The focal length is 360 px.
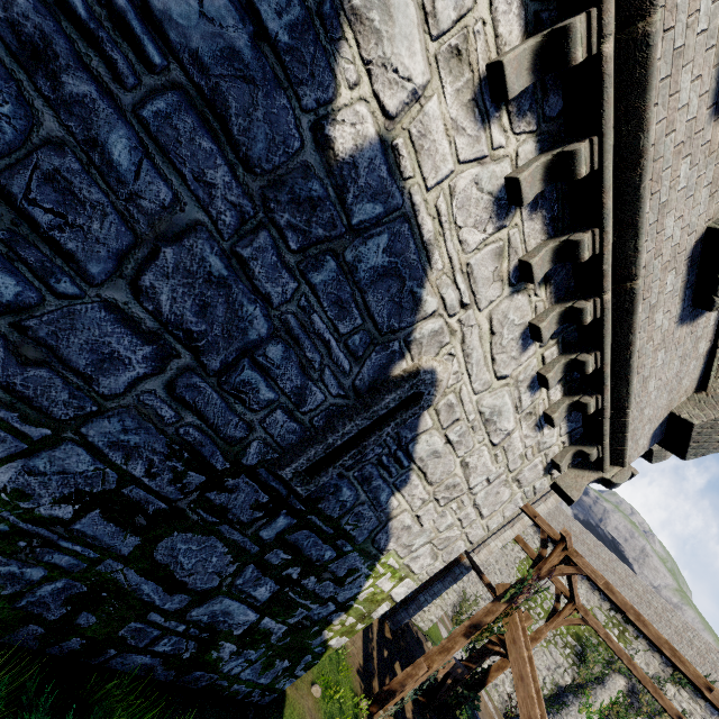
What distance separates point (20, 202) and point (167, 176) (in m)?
0.93

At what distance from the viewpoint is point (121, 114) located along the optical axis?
2.40 m

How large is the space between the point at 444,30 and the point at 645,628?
537 inches

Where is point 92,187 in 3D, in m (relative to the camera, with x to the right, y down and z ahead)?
(-1.86, -1.20, 2.50)

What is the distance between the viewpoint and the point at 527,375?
18.1ft

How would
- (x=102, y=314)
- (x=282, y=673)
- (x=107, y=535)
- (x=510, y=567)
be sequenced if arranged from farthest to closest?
(x=510, y=567)
(x=282, y=673)
(x=107, y=535)
(x=102, y=314)

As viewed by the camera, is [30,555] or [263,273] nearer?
[263,273]

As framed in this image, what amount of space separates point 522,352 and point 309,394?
3.20m

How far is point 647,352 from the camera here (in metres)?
5.67

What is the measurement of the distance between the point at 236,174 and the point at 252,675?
7707mm

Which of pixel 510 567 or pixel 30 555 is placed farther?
pixel 510 567

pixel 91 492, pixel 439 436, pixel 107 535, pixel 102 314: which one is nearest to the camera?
pixel 102 314

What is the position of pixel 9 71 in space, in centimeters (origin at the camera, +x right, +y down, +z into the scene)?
(-206, -170, 212)

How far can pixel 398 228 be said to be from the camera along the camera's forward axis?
11.7ft

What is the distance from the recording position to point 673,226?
450 centimetres

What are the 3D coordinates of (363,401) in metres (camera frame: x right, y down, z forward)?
(0.05, 0.51, 4.36)

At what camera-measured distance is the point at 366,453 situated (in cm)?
484

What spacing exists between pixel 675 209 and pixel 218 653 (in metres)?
8.79

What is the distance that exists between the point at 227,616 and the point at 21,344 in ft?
15.1

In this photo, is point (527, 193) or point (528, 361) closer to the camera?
point (527, 193)

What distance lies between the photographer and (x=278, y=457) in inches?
167

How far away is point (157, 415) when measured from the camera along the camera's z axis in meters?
3.43

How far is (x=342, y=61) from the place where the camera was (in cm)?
276
